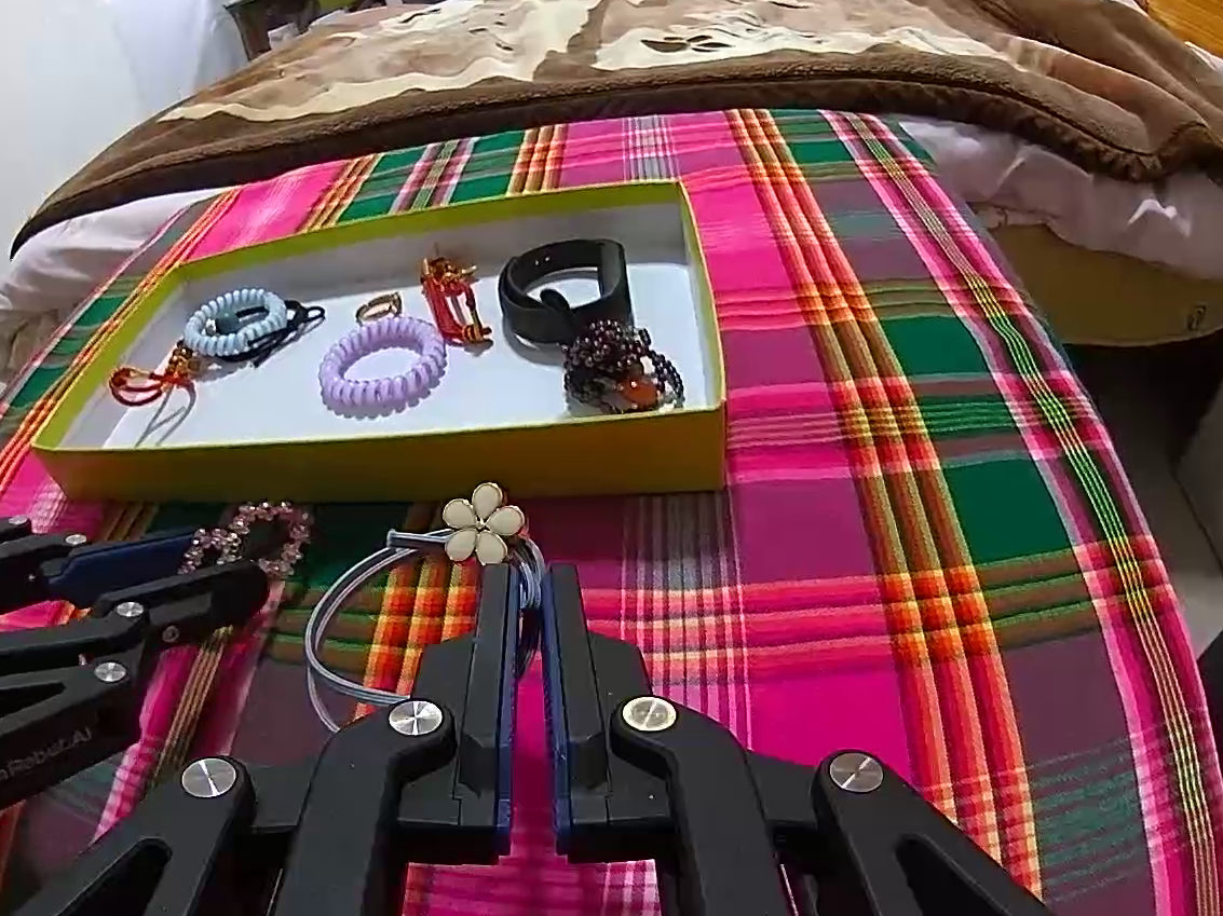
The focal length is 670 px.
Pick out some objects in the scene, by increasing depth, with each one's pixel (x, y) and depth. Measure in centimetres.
- yellow cardboard box: [500, 414]; 23.5 cm
- black smart band: [544, 318]; 24.8 cm
- purple spiral hair tie: [342, 395]; 25.1 cm
- red hair clip: [446, 284]; 29.9 cm
- light blue spiral hair tie: [204, 335]; 30.6 cm

